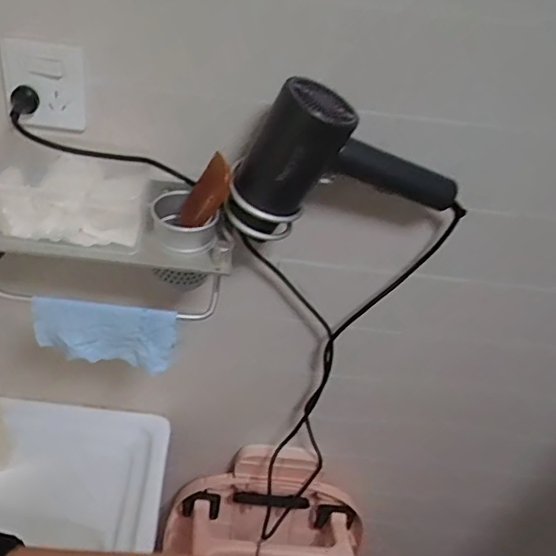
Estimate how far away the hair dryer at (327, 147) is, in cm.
54.2
